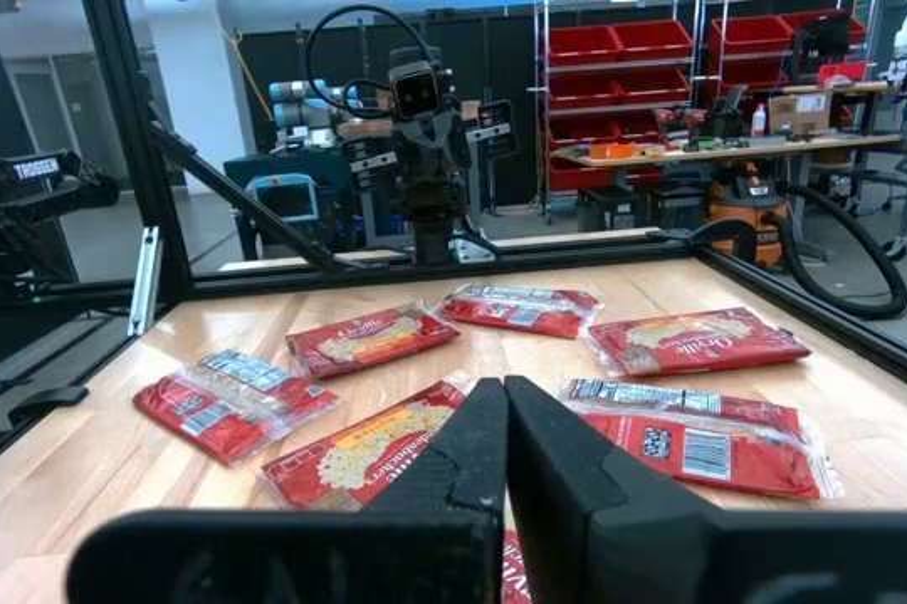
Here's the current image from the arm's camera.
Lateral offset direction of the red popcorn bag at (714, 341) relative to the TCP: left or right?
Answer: right
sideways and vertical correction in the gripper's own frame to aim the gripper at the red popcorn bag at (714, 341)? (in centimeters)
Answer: 22.4 right, 14.1 down
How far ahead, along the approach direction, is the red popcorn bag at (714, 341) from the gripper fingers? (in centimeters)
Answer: 34.0
